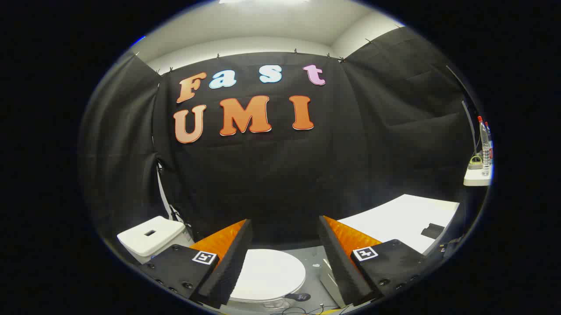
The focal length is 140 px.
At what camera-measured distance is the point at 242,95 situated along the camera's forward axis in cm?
100.4

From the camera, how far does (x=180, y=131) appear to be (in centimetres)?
96.8

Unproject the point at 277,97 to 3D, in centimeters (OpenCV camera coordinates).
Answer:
(-5.5, -60.8, 104.1)

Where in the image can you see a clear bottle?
(484, 146)

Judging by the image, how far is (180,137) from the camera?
3.195 ft

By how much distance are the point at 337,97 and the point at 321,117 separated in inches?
11.85

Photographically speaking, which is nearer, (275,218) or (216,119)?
(216,119)

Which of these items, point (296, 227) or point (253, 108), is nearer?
point (253, 108)

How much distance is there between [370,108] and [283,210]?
126.8 centimetres

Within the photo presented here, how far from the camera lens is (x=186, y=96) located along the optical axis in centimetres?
94.2

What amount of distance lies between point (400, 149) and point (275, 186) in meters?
1.075

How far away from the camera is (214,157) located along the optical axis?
1021 mm

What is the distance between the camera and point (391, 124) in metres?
0.895

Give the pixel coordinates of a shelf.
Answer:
(477, 177)

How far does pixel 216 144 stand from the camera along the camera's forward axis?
1.011m

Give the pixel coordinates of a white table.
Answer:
(403, 218)

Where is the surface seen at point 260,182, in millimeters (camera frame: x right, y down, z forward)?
(-179, 166, 1074)

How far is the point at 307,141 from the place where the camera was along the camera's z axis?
3.565ft

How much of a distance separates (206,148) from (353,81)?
59.19 inches
